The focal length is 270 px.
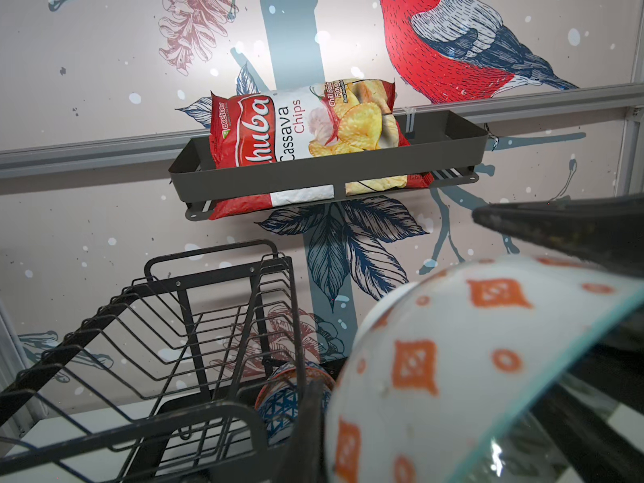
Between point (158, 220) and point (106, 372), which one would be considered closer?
point (158, 220)

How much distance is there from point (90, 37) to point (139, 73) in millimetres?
74

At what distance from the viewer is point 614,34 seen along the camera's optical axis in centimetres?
44.8

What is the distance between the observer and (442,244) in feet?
1.79

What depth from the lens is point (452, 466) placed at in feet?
0.15

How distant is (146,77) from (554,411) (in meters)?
0.58

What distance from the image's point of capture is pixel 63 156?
0.41m

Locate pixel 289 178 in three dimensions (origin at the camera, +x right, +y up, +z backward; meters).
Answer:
(-0.038, 0.071, -0.329)

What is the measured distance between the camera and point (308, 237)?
52.5 centimetres

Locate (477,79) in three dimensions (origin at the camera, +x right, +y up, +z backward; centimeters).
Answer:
(28.0, 27.3, -46.6)

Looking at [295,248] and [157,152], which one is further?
[295,248]

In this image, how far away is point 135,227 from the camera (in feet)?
1.63

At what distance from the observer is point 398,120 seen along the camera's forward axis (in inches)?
16.49

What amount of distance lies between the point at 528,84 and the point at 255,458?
0.65 m

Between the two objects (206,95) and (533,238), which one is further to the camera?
(206,95)

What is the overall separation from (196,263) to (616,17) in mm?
859

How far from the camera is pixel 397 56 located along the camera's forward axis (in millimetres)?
455
